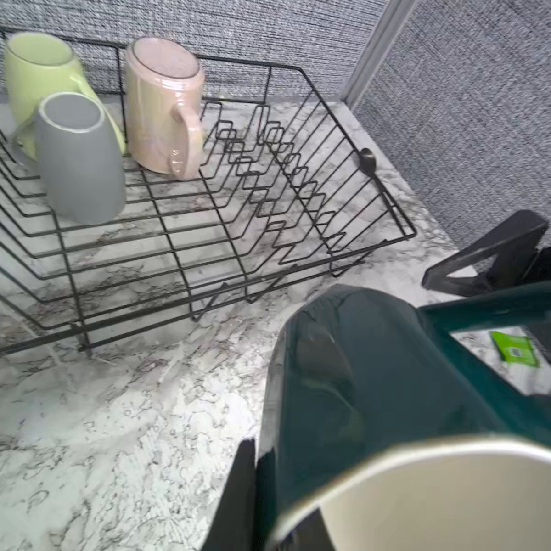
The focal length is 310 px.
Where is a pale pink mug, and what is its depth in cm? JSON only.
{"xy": [165, 73], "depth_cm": 32.4}
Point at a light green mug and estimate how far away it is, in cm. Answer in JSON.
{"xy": [43, 65], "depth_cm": 28.4}
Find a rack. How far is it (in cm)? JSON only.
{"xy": [288, 209], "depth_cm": 49.7}
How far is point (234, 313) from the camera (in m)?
0.38
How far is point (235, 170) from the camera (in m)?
0.48
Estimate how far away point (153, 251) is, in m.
0.38
